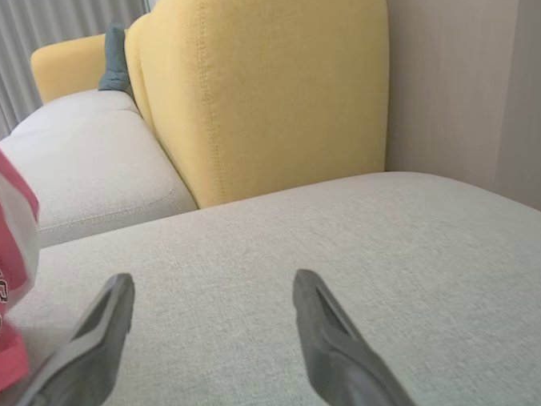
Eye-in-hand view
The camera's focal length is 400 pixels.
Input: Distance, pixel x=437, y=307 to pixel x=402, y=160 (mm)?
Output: about 455 mm
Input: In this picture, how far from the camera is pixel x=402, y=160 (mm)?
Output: about 698 mm
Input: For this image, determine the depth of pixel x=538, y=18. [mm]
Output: about 494 mm
